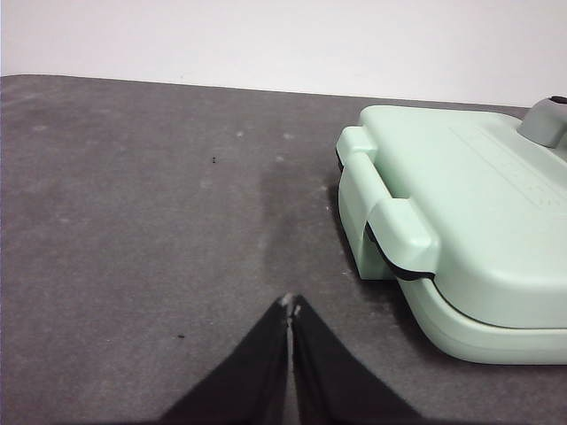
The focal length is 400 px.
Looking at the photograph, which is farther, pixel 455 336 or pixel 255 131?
pixel 255 131

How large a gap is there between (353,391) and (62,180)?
389mm

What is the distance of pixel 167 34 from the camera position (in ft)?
2.06

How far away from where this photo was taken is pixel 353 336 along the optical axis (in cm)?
26.0

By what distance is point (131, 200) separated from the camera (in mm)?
364

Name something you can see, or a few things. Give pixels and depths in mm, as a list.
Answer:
- griddle cover [460, 221]: 227 mm

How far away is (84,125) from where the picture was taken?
49.1 cm

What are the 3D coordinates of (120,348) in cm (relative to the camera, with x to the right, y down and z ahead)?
(-10.0, 8.0, 23.7)

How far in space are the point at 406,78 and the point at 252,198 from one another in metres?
0.45

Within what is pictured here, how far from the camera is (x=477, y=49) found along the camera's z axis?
0.69m

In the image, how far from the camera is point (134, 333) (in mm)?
246

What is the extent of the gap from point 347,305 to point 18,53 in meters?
0.65

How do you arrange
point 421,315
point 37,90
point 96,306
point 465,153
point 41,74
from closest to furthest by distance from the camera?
1. point 421,315
2. point 96,306
3. point 465,153
4. point 37,90
5. point 41,74

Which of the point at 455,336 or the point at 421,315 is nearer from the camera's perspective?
the point at 455,336

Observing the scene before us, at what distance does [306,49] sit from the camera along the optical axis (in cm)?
66.0

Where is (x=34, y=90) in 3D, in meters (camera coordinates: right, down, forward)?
(-0.364, -0.175, 0.577)

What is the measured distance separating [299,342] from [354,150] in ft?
0.82

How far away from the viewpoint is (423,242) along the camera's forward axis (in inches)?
8.70
